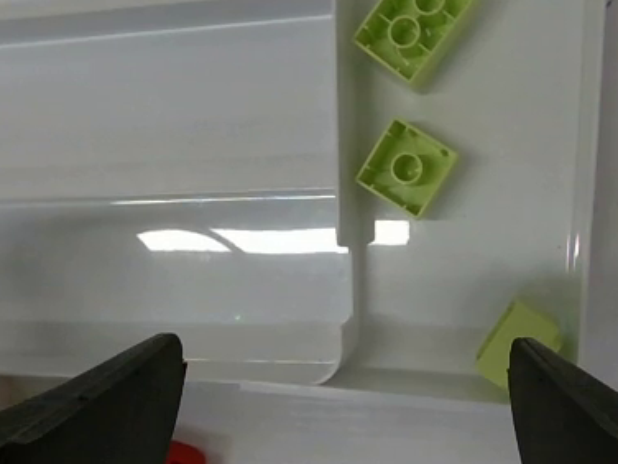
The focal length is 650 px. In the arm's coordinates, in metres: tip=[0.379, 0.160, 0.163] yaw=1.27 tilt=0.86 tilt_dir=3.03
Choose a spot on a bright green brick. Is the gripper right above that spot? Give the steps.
Bright green brick: at (416, 22)
Where the gripper would land: (428, 301)
Error right in the image ≈ -0.001 m
Error up in the image ≈ 0.116 m
Image right, in the arm's axes = (cos(yaw), sin(yaw)) = (cos(1.27), sin(1.27)) = (0.296, 0.955)
Image up, in the arm's axes = (-sin(yaw), cos(yaw)) = (-0.955, 0.296)
Move = error right × image right + error up × image up = -0.001 × (0.296, 0.955) + 0.116 × (-0.955, 0.296) = (-0.111, 0.033) m
Goal = tip + move = (0.379, 0.160) + (-0.111, 0.033) = (0.268, 0.193) m
Length of the move = √((-0.111)² + 0.033²) = 0.116 m
Lined up (within 0.02 m)? 0.116 ≥ 0.02, so no
